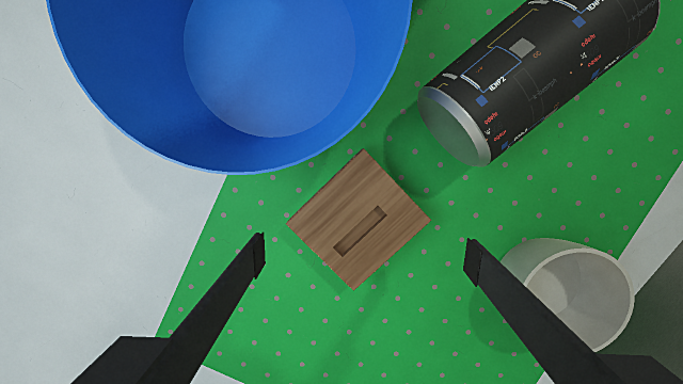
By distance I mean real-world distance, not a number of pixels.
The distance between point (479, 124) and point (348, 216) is 4 inches.
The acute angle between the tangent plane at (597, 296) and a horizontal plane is 83°.
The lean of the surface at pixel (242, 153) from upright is 16°.
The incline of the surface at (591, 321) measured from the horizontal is 86°.
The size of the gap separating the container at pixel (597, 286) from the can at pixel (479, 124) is 3 inches.
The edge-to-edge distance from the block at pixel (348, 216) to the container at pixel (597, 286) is 3 inches.
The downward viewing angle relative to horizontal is 82°.
